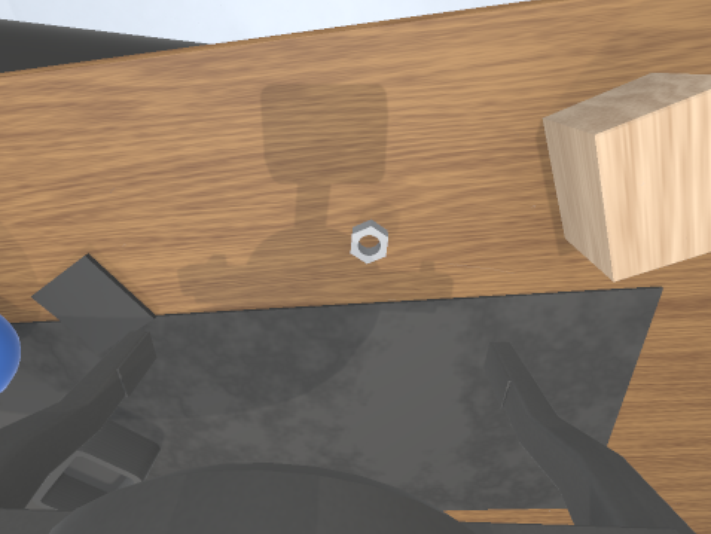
Input: Estimate the distance from the camera to the point at [494, 500]. [inches] Reply in plain English.
Output: The camera is 12.6 inches from the point at [494, 500].
Input: Camera-to-tile at [94, 304] range? [inches] Reply in plain English.
Output: 9.1 inches from the camera.
Input: Is the point at [24, 158] nearer to the point the photo was taken from than the block at [647, 171]? True or false?
Output: False.
Input: Judging from the image, how far is the block at [647, 171] from the nut at [369, 252]? [inches] Reply in plain English.
Output: Around 4.9 inches.
Input: Work out which of the point at [473, 29] and the nut at [369, 252] is closer to the camera. Reply in plain English.
Output: The point at [473, 29] is nearer the lens.
